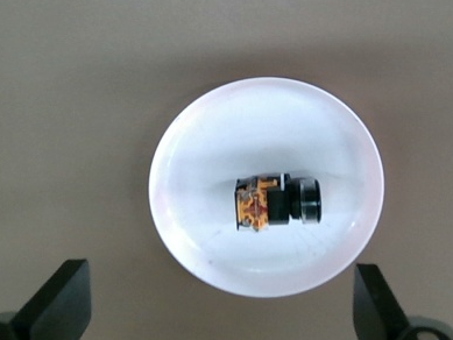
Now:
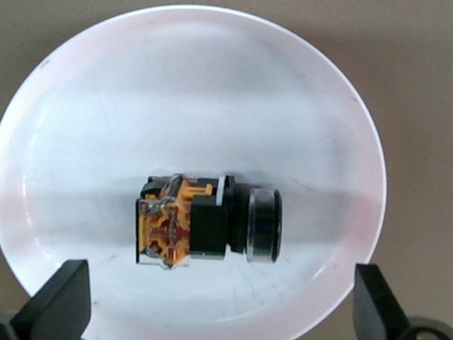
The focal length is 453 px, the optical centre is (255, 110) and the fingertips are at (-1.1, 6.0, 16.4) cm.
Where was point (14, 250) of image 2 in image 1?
[164, 231]
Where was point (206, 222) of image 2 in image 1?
[276, 202]
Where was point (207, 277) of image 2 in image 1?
[278, 239]
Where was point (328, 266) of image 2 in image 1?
[353, 226]
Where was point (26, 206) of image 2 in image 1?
[167, 204]
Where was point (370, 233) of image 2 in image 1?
[376, 205]
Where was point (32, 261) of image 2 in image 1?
[173, 237]
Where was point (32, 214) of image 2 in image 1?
[170, 209]
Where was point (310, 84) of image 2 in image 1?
[329, 114]
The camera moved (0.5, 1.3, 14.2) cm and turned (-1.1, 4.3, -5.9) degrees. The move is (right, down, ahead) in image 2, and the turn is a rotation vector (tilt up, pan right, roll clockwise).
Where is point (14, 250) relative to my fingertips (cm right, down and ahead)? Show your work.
In image 1: (164, 231)
Lens distortion: small
Without the rotation = (164, 231) rotated by (1.1, -4.3, 5.9) degrees = (117, 212)
Parallax in x = 117 - 14 = 103 px
Pixels from centre = 117 - 255 = -138 px
Depth = (focal length * move right - pixels from centre * move ahead) / parallax = (453 * 0.5 - (-138) * 14.2) / 103 = (226.5 - (-1959.6)) / 103 = 2186.1 / 103 = 21.2 cm
Right of the camera: about -11.4 cm
Down from the camera: about 6.7 cm
Offset = (right, down, depth) - fingertips = (-11.4, 6.7, 21.2) - (-1.1, 6.0, 16.4) = (-10.3, 0.7, 4.8) cm
Is that point where the fingertips would close? no
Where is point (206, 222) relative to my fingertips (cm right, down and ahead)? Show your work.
In image 1: (276, 202)
Lens distortion: small
Without the rotation = (276, 202) rotated by (1.1, -4.3, 5.9) degrees = (233, 193)
Parallax in y = 193 - 222 = -29 px
Pixels from centre = 193 - 110 = 83 px
Depth = (focal length * move down - pixels from centre * move ahead) / parallax = (453 * 1.3 - 83 * 14.2) / (-29) = (588.9 - 1178.6) / (-29) = -589.7 / (-29) = 20.3 cm
Right of the camera = (x - centre x) * depth / focal length = (206 - 255) * 20.3 / 453 = -2.2 cm
Down from the camera = (y - centre y) * depth / focal length = (222 - 110) * 20.3 / 453 = 5.0 cm
Offset = (right, down, depth) - fingertips = (-2.2, 5.0, 20.3) - (-1.1, 6.0, 16.4) = (-1.1, -1.0, 3.9) cm
Is that point where the fingertips would close? no
